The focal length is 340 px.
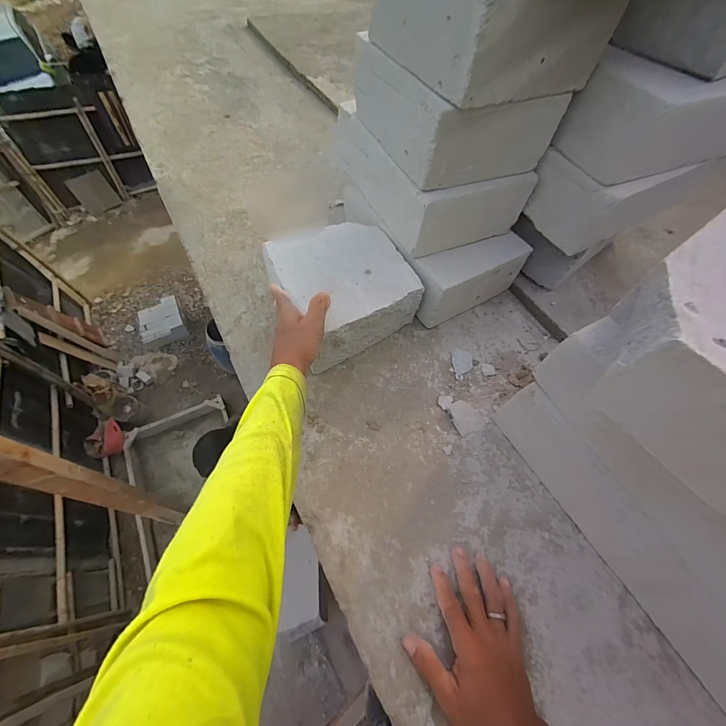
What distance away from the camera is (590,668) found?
37.0 centimetres

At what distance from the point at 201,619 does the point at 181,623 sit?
11mm

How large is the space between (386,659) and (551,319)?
55.7cm

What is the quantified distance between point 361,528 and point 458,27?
562mm

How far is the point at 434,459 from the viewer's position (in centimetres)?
47.5

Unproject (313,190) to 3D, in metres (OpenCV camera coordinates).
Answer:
(-0.115, -0.398, 0.775)

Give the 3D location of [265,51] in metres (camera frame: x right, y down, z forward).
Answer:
(-0.336, -1.071, 1.154)

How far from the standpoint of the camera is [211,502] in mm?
262

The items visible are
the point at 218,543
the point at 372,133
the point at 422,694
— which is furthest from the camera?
the point at 372,133

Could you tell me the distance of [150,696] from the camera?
0.531ft

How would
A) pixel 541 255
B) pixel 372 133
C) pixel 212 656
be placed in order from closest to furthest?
pixel 212 656 → pixel 372 133 → pixel 541 255

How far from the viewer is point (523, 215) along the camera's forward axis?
568 mm

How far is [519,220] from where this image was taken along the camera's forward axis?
584mm

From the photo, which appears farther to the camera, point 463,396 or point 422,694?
point 463,396

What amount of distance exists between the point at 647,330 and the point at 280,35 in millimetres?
1629

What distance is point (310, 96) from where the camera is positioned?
3.350ft

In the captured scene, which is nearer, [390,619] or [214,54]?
[390,619]

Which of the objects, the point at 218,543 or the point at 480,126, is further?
the point at 480,126

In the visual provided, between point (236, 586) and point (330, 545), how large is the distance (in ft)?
0.67

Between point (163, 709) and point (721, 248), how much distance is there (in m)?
0.48

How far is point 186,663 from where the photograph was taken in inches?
6.85

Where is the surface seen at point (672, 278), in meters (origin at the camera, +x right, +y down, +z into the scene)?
(0.239, -0.066, 0.259)

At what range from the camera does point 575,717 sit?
34.9 centimetres
